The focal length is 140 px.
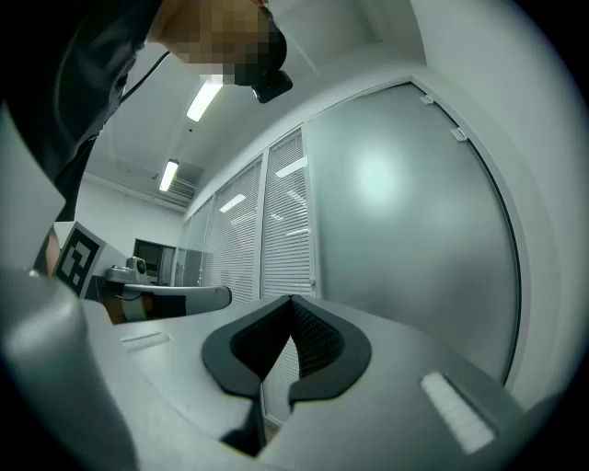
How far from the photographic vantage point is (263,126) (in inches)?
51.66

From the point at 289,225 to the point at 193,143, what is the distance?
2588 millimetres

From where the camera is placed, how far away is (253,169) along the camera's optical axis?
1.22 metres

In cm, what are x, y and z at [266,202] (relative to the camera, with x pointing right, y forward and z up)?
(-21.0, 97.4, 20.3)

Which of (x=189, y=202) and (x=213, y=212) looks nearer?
(x=213, y=212)

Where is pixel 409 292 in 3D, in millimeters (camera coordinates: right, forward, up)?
(416, 398, -223)

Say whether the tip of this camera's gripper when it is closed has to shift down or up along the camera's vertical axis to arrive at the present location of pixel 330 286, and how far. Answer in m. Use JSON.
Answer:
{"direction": "down", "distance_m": 0.196}

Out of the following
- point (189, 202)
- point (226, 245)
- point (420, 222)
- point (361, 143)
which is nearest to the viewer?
point (420, 222)

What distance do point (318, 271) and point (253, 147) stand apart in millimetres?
1390

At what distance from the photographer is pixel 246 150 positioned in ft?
4.61

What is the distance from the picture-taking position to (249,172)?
1.25 m

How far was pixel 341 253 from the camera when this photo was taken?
23.23 inches

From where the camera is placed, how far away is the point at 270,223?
0.90m

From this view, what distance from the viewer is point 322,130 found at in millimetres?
799

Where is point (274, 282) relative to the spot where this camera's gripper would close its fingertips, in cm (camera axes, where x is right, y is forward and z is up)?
(-11.6, 67.5, -25.1)

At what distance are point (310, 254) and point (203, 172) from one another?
300.0 cm

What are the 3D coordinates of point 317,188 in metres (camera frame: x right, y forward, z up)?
(0.121, 0.735, 0.235)

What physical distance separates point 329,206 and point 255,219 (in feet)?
1.94

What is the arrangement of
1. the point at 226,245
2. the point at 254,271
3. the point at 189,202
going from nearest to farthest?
1. the point at 254,271
2. the point at 226,245
3. the point at 189,202

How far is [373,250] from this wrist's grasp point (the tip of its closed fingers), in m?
0.52

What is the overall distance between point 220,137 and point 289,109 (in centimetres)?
152.1

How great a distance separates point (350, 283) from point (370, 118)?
0.89 metres

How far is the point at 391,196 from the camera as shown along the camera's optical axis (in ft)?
1.64

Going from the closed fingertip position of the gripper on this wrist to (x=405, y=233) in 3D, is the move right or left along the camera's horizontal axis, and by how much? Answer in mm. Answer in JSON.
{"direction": "right", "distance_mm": 423}

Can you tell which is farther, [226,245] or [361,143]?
[226,245]

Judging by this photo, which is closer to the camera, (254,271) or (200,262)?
(254,271)

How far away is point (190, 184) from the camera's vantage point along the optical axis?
259.8 cm
